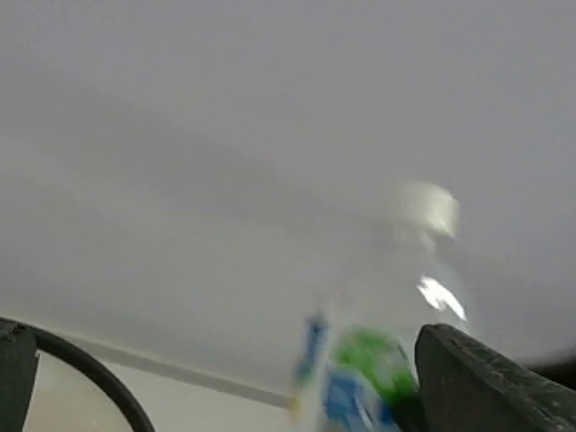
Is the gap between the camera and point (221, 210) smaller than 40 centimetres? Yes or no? no
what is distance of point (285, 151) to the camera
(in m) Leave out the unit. 0.726
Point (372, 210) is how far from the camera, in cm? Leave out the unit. 79.5
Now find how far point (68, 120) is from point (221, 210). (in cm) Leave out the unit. 19.0
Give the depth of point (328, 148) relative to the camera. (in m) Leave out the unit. 0.736
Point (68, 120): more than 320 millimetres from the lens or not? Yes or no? yes
